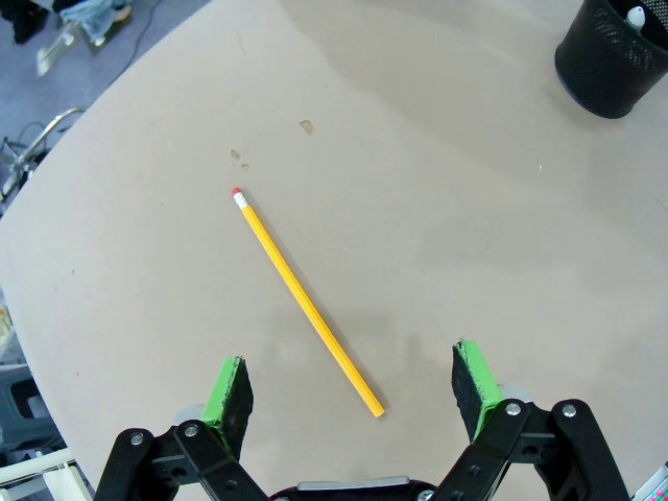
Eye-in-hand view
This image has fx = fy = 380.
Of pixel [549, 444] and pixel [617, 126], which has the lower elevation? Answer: Pixel [617, 126].
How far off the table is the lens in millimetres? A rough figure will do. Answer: 247 mm.
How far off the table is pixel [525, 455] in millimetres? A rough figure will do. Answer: 143 mm.
